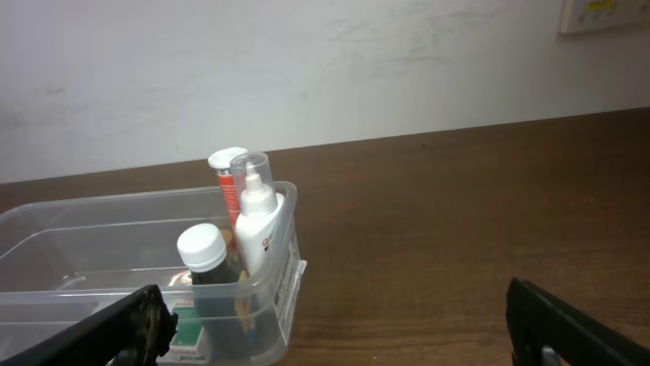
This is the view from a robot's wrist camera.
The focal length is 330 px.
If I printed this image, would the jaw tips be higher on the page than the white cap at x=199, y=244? no
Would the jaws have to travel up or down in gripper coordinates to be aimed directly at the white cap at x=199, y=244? down
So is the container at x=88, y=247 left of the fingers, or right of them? left
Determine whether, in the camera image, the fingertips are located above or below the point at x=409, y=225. below
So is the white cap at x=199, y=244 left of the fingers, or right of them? left
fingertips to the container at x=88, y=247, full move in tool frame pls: left by 26.5 cm / down by 14.9 cm / forward by 23.1 cm
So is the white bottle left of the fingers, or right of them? left
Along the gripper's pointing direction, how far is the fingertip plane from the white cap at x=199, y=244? 11.0 cm
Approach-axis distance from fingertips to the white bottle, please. 15.2 cm
